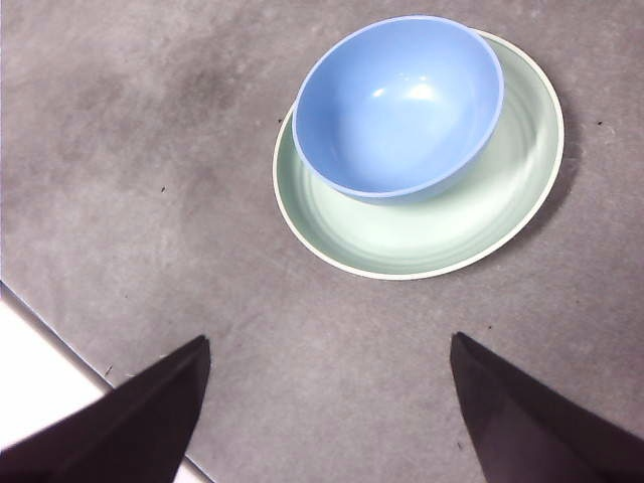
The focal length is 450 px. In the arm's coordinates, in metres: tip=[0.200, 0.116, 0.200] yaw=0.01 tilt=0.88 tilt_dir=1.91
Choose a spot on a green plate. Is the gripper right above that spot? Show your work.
Green plate: at (433, 236)
Going straight down, the gripper lands at: (435, 410)
Error right in the picture: about 0.010 m
Error up in the picture: about 0.111 m
Picture right, in the arm's axes = (cos(yaw), sin(yaw)) = (cos(0.01), sin(0.01)) = (1.000, 0.010)
Picture up, in the arm's axes = (-sin(yaw), cos(yaw)) = (-0.010, 1.000)
Move = error right * picture right + error up * picture up = 0.010 * (1.000, 0.010) + 0.111 * (-0.010, 1.000) = (0.009, 0.111) m
Goal = tip + move = (0.200, 0.116) + (0.009, 0.111) = (0.209, 0.227) m
Length of the move = sqrt(0.009^2 + 0.111^2) = 0.111 m
Lined up (within 0.02 m)? 0.111 >= 0.02, so no
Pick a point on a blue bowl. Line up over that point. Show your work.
Blue bowl: at (396, 111)
Going straight down, the gripper lands at: (435, 410)
Error right in the picture: about -0.007 m
Error up in the picture: about 0.219 m
Picture right, in the arm's axes = (cos(yaw), sin(yaw)) = (cos(0.01), sin(0.01)) = (1.000, 0.010)
Picture up, in the arm's axes = (-sin(yaw), cos(yaw)) = (-0.010, 1.000)
Move = error right * picture right + error up * picture up = -0.007 * (1.000, 0.010) + 0.219 * (-0.010, 1.000) = (-0.009, 0.219) m
Goal = tip + move = (0.200, 0.116) + (-0.009, 0.219) = (0.191, 0.335) m
Length of the move = sqrt((-0.009)^2 + 0.219^2) = 0.219 m
Lined up before moving (within 0.02 m)? 0.219 >= 0.02, so no
